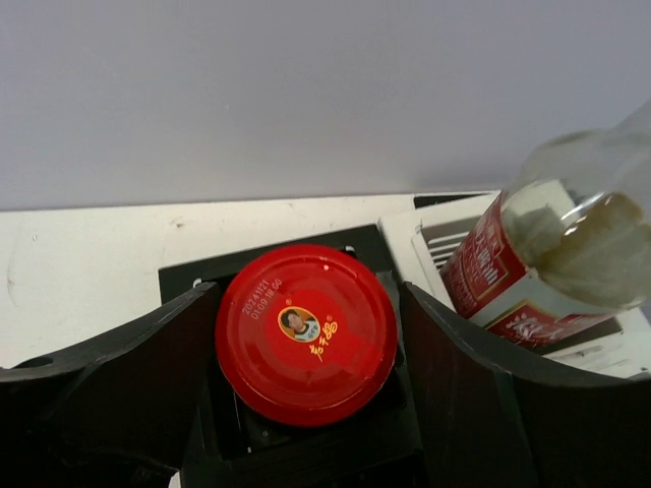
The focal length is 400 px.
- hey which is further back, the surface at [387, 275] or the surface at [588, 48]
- the surface at [588, 48]
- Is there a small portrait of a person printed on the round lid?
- Yes, there is.
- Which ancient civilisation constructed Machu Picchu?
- Machu Picchu was constructed by the Inca civilisation.
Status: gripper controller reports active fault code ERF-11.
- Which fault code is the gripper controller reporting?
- ERF-11
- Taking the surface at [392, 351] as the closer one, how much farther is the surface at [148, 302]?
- 17.0 centimeters
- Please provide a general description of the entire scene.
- A round red lid bearing a small portrait and printed characters sits between two dark gripper fingers, with a black object beneath it. To the right is a clear bottle with a red and white label, near a white slotted object. The pale surface behind them meets a plain greyish wall.
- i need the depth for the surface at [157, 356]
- 9.7 centimeters
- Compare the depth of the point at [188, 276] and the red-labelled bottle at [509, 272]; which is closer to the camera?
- the red-labelled bottle
